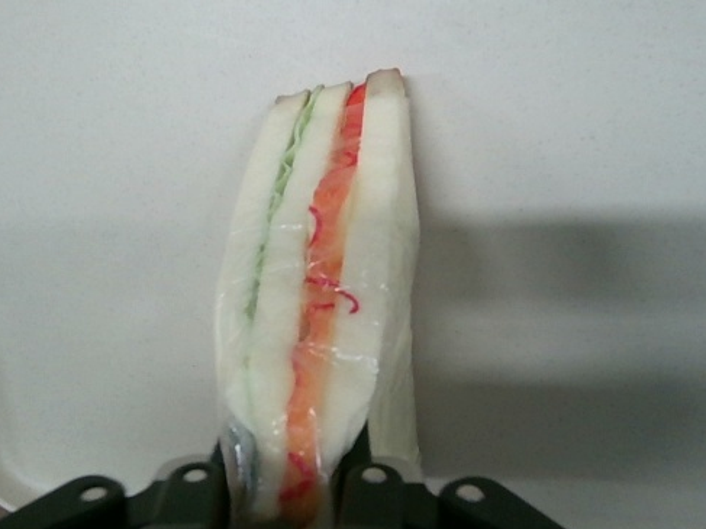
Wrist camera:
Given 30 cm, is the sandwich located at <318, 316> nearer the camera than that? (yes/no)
Yes
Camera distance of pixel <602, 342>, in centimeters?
Looks like 19.9 cm.
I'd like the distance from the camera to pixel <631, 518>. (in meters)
Roughly 0.214 m.
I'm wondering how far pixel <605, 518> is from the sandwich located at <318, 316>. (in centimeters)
It's about 15.7 cm.
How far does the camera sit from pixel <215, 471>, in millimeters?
Roughly 120 mm from the viewpoint.
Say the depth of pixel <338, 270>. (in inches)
Approximately 5.5 in.
